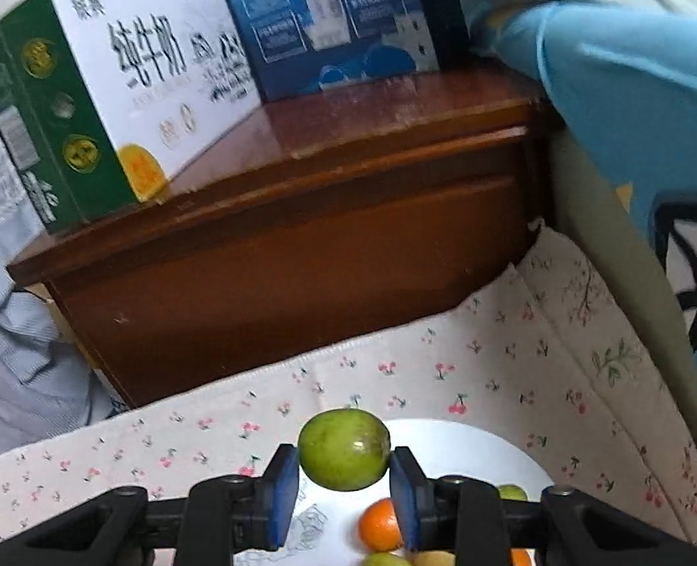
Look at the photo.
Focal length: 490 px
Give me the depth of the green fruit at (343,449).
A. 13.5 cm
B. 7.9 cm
A.
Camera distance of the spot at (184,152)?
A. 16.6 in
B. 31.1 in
A.
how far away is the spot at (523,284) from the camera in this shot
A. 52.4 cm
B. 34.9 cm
B.
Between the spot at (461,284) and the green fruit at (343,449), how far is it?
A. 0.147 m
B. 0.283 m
B.
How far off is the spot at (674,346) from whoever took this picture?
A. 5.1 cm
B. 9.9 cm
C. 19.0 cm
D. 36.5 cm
C.
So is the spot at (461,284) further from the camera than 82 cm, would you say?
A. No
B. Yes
A.
